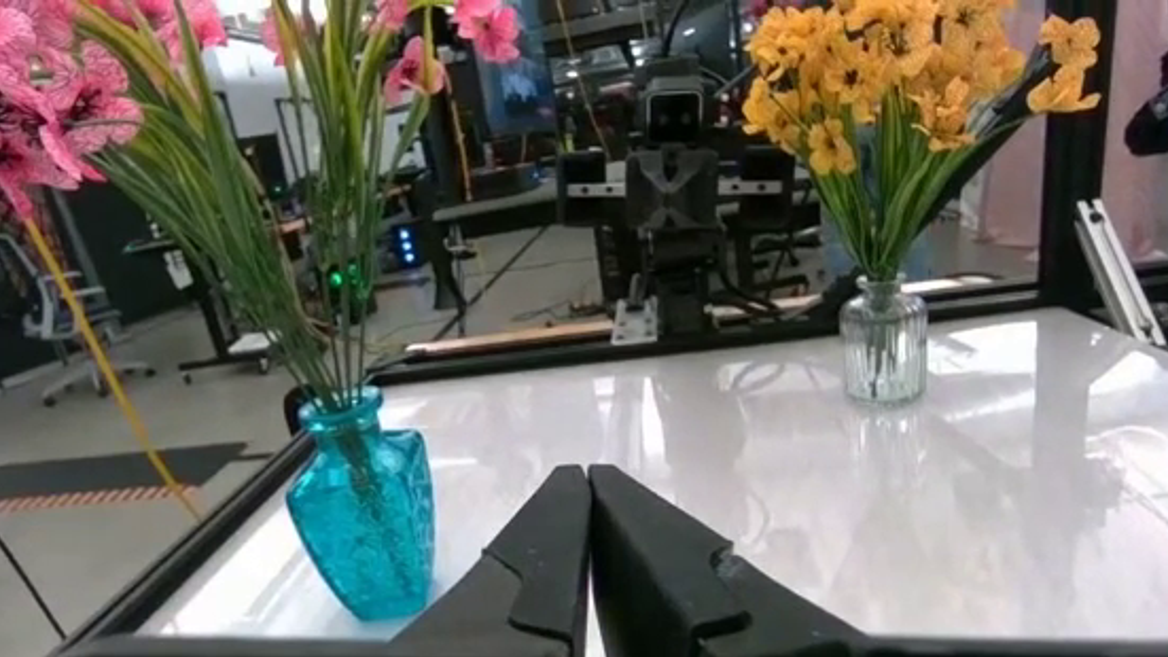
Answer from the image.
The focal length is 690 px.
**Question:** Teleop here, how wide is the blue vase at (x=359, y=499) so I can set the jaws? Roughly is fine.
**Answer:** 8 centimeters

